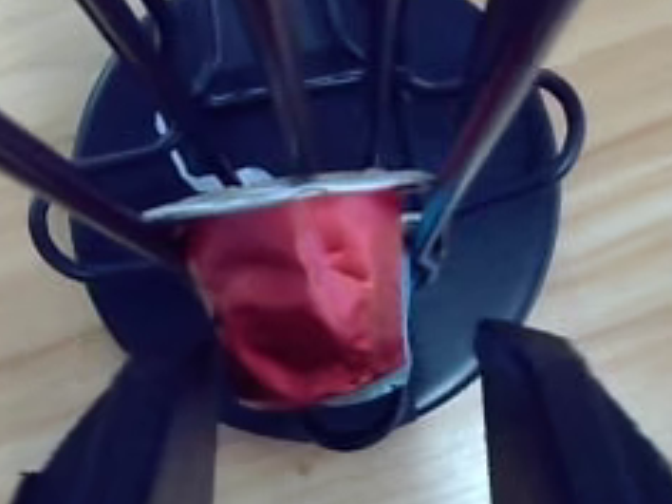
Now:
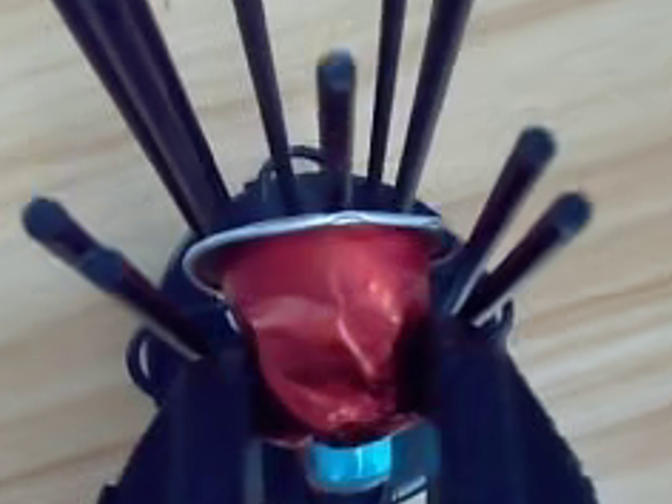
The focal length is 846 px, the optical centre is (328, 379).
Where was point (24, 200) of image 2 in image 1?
out of view
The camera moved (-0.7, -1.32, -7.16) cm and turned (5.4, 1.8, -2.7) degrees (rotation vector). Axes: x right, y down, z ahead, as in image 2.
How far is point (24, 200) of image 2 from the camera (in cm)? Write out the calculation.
In image 1: out of view, so can't triangulate
Depth by eye ≈ 27.7 cm
